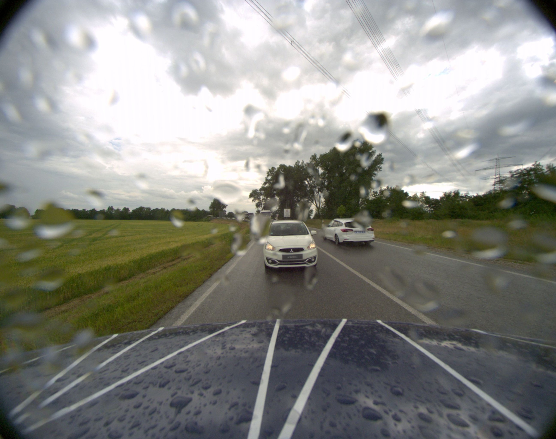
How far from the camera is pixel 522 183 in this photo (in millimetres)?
31308

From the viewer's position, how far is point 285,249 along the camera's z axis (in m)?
5.54

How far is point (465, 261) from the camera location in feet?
22.0

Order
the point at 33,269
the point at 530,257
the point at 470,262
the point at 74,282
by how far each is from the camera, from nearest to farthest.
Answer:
the point at 74,282 < the point at 470,262 < the point at 530,257 < the point at 33,269

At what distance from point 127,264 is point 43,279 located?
2.31m

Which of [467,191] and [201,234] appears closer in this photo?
[201,234]

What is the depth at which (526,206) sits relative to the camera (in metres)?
30.0

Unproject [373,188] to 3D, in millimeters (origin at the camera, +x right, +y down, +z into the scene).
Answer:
(35636, -12498, 73449)

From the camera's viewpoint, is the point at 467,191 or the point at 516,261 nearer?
the point at 516,261

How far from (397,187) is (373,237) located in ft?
181

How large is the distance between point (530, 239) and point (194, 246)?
67.1 feet

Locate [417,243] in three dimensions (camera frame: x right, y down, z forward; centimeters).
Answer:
(812, 127, 1146)

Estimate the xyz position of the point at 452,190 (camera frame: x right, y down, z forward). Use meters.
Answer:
(43.25, -7.72, 48.71)

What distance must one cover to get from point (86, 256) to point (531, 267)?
64.4 ft

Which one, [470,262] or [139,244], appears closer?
[470,262]

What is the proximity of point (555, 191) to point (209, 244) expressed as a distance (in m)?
50.3

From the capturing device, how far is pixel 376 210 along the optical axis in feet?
197

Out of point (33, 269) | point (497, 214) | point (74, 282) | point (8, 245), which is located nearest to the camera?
point (74, 282)

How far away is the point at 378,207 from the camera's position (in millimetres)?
59448

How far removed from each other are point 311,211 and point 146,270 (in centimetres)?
5646

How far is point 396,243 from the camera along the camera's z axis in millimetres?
11467

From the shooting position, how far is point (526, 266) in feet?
21.2

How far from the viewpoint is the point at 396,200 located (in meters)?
53.7
